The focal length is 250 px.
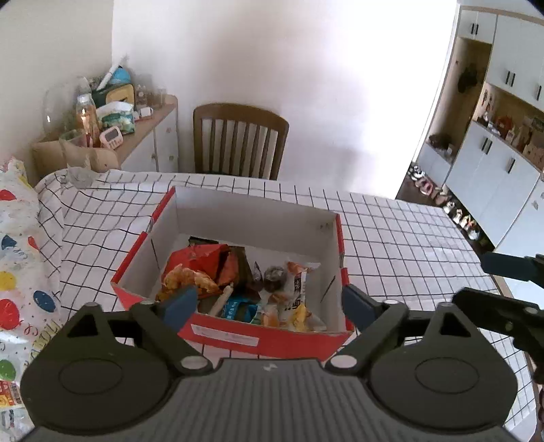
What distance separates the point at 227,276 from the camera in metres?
0.34

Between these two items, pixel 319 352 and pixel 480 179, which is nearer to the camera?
pixel 319 352

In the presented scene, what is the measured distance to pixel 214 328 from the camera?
0.26 m

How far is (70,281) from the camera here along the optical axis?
0.33 metres

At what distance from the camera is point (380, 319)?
0.257 feet

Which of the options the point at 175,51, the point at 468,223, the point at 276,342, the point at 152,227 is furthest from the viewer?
the point at 468,223

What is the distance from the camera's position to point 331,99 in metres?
1.04

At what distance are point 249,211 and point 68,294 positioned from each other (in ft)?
1.12

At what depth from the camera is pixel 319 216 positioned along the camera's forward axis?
398 mm

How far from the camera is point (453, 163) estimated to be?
205.1 centimetres

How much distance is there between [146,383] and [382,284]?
456mm

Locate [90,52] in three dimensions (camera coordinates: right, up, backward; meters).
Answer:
(-0.713, 0.695, -0.638)

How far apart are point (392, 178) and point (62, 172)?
4.940 ft

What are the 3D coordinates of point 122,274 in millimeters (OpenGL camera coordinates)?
(-170, -56, -258)

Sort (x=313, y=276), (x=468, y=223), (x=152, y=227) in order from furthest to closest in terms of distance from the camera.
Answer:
(x=468, y=223)
(x=313, y=276)
(x=152, y=227)

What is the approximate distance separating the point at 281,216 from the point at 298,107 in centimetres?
84.9

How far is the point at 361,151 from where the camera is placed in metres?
1.22

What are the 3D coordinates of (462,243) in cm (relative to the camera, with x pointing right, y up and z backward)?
(53.7, -4.7, -55.8)

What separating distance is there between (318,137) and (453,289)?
37.10 inches

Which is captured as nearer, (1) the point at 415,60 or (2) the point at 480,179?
(1) the point at 415,60

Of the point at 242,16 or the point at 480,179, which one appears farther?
the point at 480,179

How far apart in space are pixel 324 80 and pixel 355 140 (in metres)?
0.34

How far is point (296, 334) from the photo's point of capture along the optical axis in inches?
9.50
